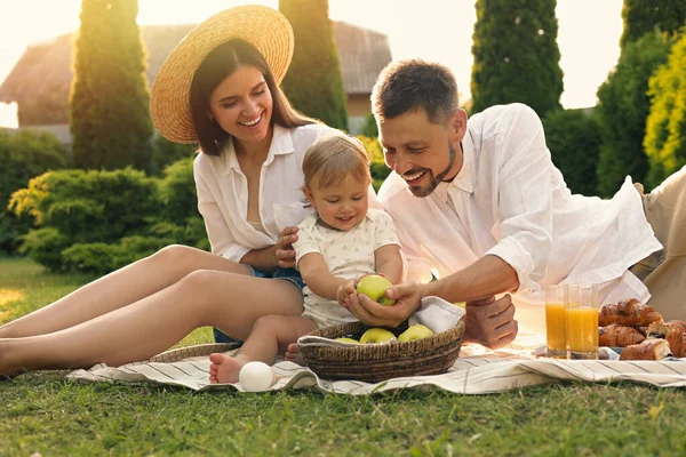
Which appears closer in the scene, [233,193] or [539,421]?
[539,421]

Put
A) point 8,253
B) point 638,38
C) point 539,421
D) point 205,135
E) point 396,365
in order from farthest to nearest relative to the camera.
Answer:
point 8,253
point 638,38
point 205,135
point 396,365
point 539,421

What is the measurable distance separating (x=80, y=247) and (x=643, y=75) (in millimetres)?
6741

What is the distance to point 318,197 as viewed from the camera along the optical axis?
341 centimetres

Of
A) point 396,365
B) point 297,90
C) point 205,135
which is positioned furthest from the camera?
point 297,90

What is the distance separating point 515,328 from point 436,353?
64 cm

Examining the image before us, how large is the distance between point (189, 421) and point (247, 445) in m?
0.37

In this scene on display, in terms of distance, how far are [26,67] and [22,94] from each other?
5.12ft

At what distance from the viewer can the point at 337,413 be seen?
2.60 metres

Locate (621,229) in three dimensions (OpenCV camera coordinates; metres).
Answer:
(1.24, 0.00, 3.81)

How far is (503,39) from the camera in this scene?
1048 cm

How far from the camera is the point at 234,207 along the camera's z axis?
12.9 ft

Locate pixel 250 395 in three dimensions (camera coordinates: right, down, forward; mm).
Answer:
(-309, 562, 2863)

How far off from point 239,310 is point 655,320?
63.4 inches

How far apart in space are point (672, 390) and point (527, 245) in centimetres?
86

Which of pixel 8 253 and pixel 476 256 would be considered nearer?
pixel 476 256

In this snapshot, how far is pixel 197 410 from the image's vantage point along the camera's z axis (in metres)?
2.73

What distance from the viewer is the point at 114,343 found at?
3328mm

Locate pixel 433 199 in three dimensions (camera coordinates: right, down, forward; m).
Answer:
(0.40, -0.13, 3.74)

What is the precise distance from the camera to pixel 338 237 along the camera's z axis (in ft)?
11.4

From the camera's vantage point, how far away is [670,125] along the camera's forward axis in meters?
7.70

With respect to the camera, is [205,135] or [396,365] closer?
[396,365]

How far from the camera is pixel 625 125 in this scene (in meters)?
8.98
